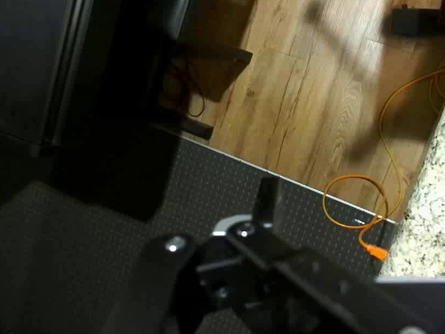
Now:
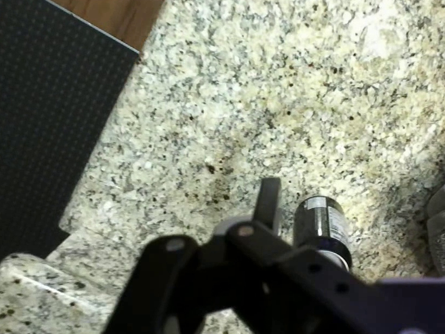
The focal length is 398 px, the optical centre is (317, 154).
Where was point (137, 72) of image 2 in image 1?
[407, 226]
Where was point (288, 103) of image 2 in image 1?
out of view
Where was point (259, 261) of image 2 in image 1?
on the gripper
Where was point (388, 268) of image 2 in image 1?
out of view
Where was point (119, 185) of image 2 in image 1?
hidden
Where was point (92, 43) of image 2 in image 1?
[283, 191]
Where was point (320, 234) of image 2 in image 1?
out of view
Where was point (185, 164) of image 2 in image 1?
out of view
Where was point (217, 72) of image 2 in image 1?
out of view
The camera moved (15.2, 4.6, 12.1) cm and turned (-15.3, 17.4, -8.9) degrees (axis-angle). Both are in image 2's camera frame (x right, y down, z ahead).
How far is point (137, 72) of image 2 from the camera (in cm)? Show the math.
Same point in image 1: (407, 226)
Lens distortion: small
Without the rotation = (407, 226) rotated by (15.3, -17.4, 8.9) degrees = (280, 121)
Shift in x = 280 - 137 = 143 px
Pixels from centre = 280 - 317 = -37 px
Depth = (focal length * move right - pixels from centre * move ahead) / shift = (398 * 15.2 - (-37) * 12.1) / 143 = (6049.6 - (-447.7)) / 143 = 6497.3 / 143 = 45.4 cm
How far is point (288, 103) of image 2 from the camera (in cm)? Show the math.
Same point in image 1: out of view, so can't triangulate
Estimated depth: about 47.1 cm
